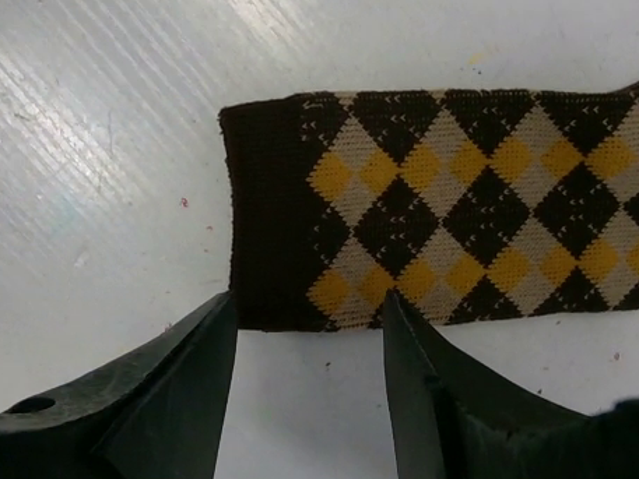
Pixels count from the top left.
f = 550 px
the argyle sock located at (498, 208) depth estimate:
17.7 centimetres
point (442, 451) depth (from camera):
7.0 centimetres
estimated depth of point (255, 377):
19.1 centimetres
